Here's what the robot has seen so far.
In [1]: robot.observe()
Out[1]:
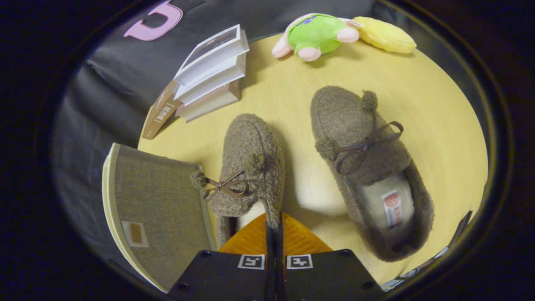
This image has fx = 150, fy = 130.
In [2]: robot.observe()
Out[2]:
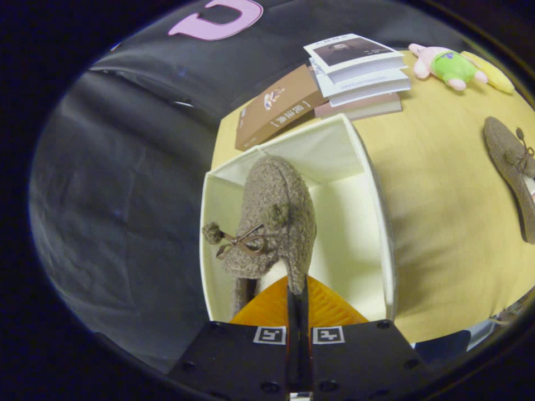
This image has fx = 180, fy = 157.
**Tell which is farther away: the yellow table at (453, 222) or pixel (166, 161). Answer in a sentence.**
Of the two, the yellow table at (453, 222) and pixel (166, 161), the farther is pixel (166, 161).

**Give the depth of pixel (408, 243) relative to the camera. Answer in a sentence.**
The distance from the camera to pixel (408, 243) comes out to 19.7 centimeters.

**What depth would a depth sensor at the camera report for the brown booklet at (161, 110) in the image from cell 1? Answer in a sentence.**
The brown booklet at (161, 110) in the image from cell 1 has a depth from the camera of 32.2 centimeters.

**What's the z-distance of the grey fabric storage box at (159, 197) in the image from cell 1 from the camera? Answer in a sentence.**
Relative to the camera, the grey fabric storage box at (159, 197) in the image from cell 1 sits at a depth of 16.1 centimeters.

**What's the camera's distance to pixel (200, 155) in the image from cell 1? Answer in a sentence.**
Pixel (200, 155) in the image from cell 1 is at a depth of 28.4 centimeters.

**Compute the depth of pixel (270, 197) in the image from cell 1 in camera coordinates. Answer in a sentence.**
Seen from the camera, pixel (270, 197) in the image from cell 1 lies at a depth of 12.5 centimeters.

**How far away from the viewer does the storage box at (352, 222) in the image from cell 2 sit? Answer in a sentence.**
Seen from the camera, the storage box at (352, 222) in the image from cell 2 lies at a depth of 24.5 centimeters.

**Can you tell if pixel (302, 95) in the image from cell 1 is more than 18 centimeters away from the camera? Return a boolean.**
true

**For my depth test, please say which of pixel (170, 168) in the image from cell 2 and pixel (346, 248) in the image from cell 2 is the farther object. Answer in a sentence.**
Comparing how far pixel (170, 168) in the image from cell 2 and pixel (346, 248) in the image from cell 2 are from the camera, the farther is pixel (170, 168) in the image from cell 2.

